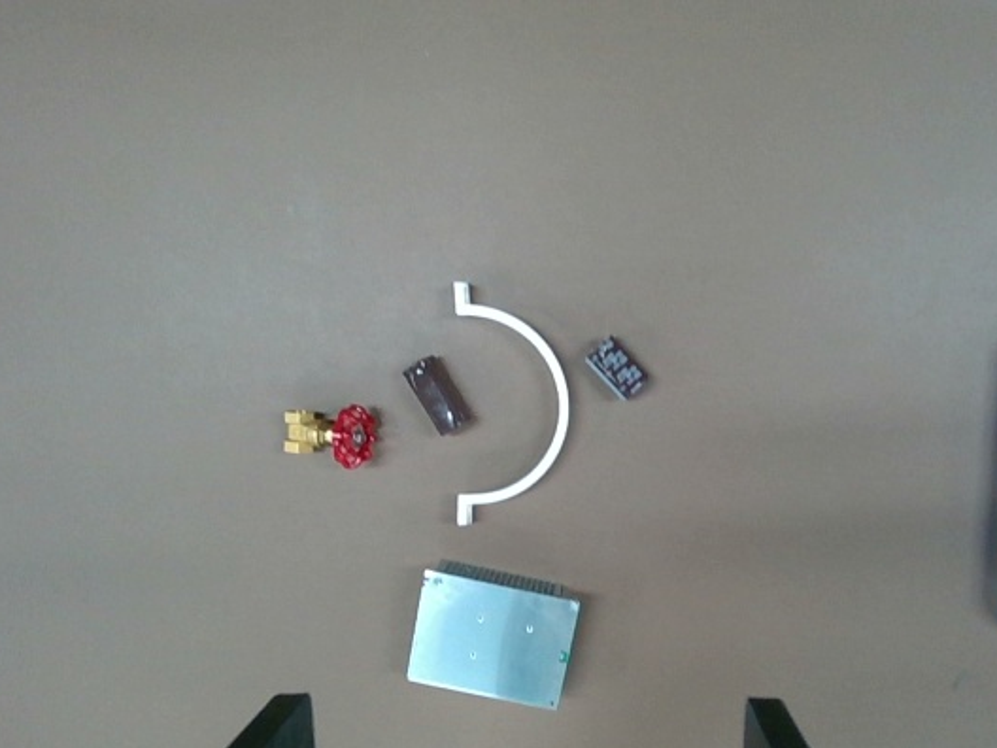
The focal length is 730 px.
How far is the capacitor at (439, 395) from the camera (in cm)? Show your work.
Real size ≈ 6.6 cm
Edge pixels: (419, 361), (460, 431)
Apparent size = √((460 - 419)² + (431 - 361)²) = 81 px
Distance from the camera = focal length · real size / apparent size = 730 · 6.6 / 81 = 59.5 cm
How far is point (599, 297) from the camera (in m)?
0.60
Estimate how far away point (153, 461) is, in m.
0.63
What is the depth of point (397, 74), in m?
0.58
